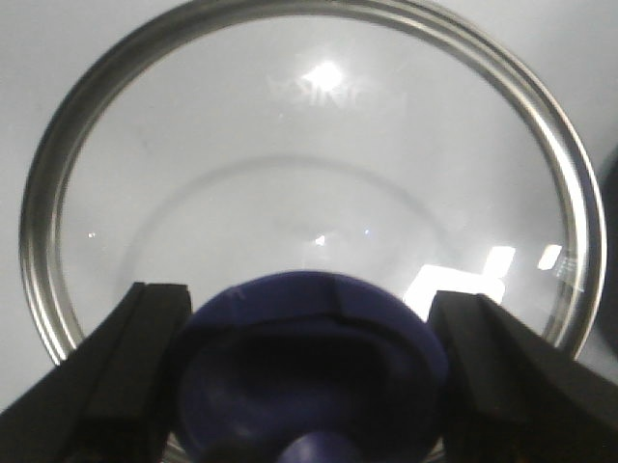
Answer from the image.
The estimated depth of the spot at pixel [140, 443] from the camera is 7.3 cm.
The estimated depth of the spot at pixel [441, 299] from the camera is 10.5 cm.
The estimated depth of the spot at pixel [358, 146] from the camera is 20.6 cm.
The estimated depth of the spot at pixel [438, 103] from the camera is 20.3 cm.
The estimated depth of the spot at pixel [391, 120] from the camera is 20.3 cm.
